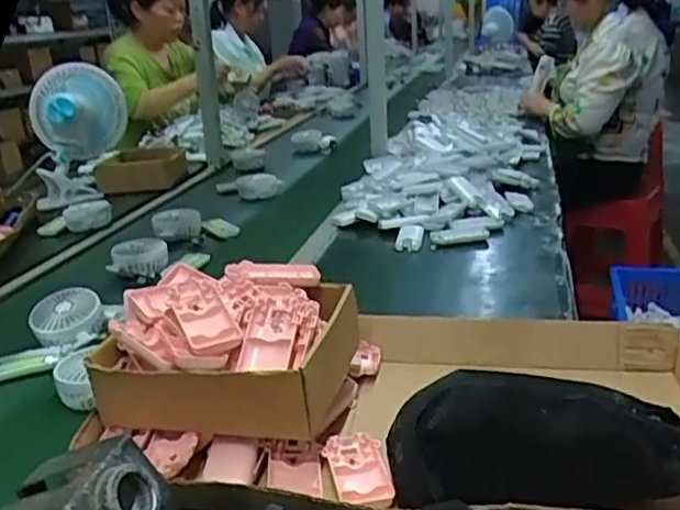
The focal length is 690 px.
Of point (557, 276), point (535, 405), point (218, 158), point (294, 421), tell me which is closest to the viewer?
point (535, 405)

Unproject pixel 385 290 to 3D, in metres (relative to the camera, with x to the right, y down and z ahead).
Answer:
(0.075, 0.060, 1.150)

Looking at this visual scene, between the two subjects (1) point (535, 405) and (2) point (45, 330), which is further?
(2) point (45, 330)

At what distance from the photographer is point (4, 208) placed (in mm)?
1480

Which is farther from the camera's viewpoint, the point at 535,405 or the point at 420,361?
the point at 420,361

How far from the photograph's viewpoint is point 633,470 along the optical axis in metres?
0.508

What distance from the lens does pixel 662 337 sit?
28.40 inches

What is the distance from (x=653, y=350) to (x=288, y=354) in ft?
1.309

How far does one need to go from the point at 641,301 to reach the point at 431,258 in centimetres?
100.2

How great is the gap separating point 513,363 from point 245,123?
2.000 meters

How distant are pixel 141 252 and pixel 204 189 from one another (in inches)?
23.47

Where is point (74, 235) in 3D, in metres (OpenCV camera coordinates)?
(-0.554, -0.040, 1.430)

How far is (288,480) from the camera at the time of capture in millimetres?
596

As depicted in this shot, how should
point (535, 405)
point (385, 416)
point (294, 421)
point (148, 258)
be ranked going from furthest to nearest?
1. point (148, 258)
2. point (385, 416)
3. point (294, 421)
4. point (535, 405)

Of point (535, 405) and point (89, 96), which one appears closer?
point (535, 405)

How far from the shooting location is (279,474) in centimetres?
60.1

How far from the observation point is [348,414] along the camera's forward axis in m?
0.712

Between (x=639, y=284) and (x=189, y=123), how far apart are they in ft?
5.000

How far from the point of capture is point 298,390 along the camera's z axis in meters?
0.567

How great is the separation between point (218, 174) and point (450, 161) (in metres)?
0.744

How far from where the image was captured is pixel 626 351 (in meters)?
0.737

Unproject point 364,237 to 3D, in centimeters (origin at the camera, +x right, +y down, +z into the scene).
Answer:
(4.6, -3.2, 130.3)

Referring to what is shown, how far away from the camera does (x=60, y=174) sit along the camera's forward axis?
5.411ft
